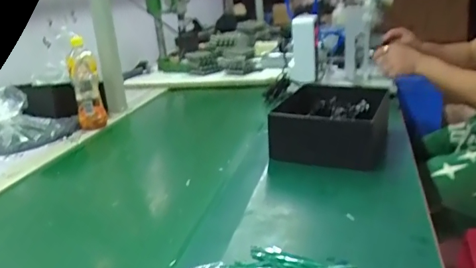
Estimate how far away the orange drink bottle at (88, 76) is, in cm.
109.8
